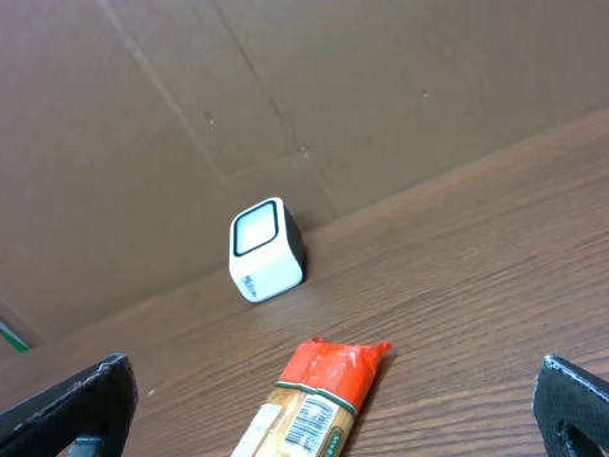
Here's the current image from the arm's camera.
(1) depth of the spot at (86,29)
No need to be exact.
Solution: ~60 cm.
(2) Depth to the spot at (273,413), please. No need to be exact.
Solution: ~31 cm.
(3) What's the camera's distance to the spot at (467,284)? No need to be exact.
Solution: ~38 cm.
